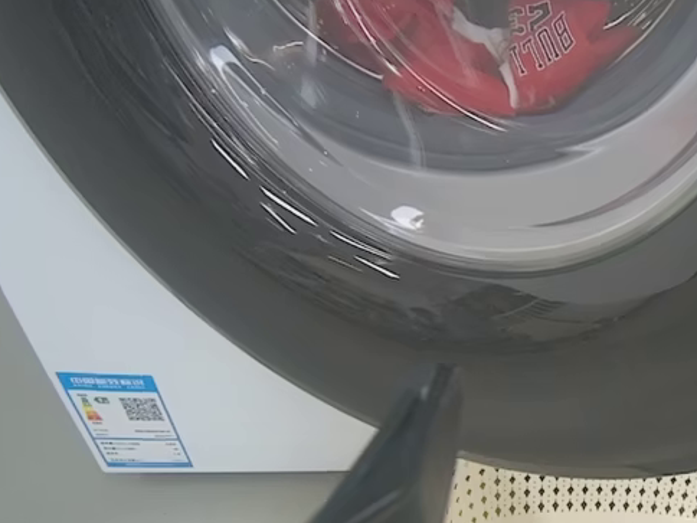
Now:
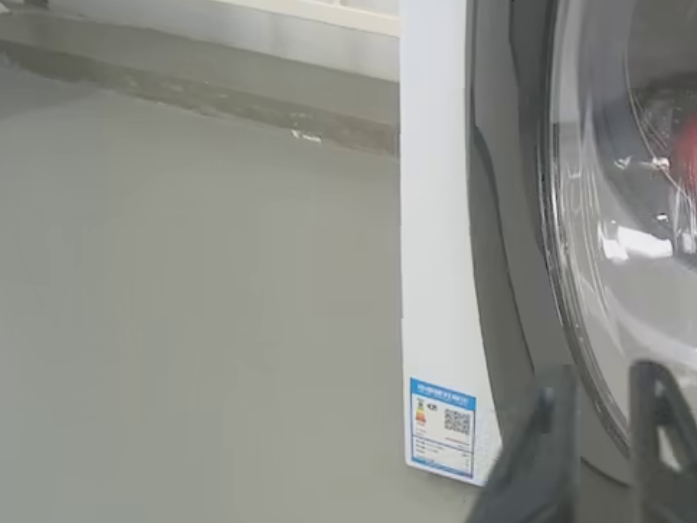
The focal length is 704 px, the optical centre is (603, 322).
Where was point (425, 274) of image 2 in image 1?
[8, 239]
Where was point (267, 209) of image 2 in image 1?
out of view
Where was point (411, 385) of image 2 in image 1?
[61, 381]
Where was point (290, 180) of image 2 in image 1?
out of view
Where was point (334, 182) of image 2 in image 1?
out of view
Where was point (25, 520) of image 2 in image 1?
out of view
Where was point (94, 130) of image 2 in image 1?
out of view
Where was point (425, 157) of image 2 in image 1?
out of view
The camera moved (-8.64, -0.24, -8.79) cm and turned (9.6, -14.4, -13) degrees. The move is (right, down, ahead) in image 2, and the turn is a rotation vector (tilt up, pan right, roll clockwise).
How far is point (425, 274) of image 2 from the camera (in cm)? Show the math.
Match in image 1: (8, 239)
Lens distortion: too large to triangulate
Estimated depth ≈ 58.9 cm
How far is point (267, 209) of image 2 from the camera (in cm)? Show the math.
Match in image 1: out of view, so can't triangulate
Estimated depth ≈ 120.0 cm
